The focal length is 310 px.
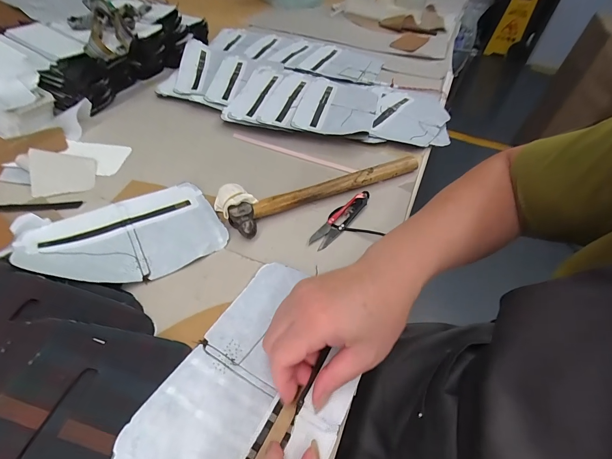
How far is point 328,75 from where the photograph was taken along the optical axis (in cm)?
64.5

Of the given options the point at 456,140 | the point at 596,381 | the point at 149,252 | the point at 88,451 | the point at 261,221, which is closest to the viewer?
the point at 596,381

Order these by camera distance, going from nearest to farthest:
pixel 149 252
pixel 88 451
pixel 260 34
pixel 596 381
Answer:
pixel 596 381
pixel 88 451
pixel 149 252
pixel 260 34

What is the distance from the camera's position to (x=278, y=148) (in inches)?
19.24

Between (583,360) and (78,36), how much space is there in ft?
2.36

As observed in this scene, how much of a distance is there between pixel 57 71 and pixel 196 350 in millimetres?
462

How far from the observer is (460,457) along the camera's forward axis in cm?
27.2

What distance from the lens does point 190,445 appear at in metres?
0.22

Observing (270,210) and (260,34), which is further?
(260,34)

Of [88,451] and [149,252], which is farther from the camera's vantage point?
[149,252]

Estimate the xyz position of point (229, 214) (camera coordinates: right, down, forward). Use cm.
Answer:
(-8.7, -1.7, 35.7)

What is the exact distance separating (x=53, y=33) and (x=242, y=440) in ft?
2.10

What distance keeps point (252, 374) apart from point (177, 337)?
0.246ft

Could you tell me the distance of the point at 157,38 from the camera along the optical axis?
1.878 ft

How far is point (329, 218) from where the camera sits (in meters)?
0.38

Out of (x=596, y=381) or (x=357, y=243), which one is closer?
(x=596, y=381)

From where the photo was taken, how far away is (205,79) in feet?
1.91

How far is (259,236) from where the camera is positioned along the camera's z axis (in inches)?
14.28

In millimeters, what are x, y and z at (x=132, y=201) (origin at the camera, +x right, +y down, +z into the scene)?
(-212, -34, 382)

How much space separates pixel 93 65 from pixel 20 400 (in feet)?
1.56

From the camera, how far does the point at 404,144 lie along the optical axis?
20.00 inches

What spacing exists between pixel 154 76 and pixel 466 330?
0.70m

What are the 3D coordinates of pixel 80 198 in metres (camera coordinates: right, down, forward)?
(-0.277, -0.038, 0.384)
